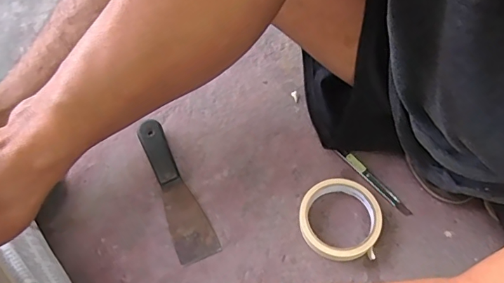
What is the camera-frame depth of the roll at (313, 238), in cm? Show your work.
Edges: (298, 219), (382, 219)
True size parallel to the image plane ≈ 9.9 cm
Size in pixels = 382 − 298 = 84 px
Focal length ≈ 440 px
Distance from the camera = focal length × true size ÷ size in pixels = 440 × 9.9 ÷ 84 = 51.9 cm
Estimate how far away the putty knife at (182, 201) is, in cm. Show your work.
Edges: (144, 121), (203, 258)
True size parallel to the image plane ≈ 18.8 cm
Size in pixels = √((203 − 144)² + (258 − 121)²) = 149 px
Distance from the camera = focal length × true size ÷ size in pixels = 440 × 18.8 ÷ 149 = 55.5 cm
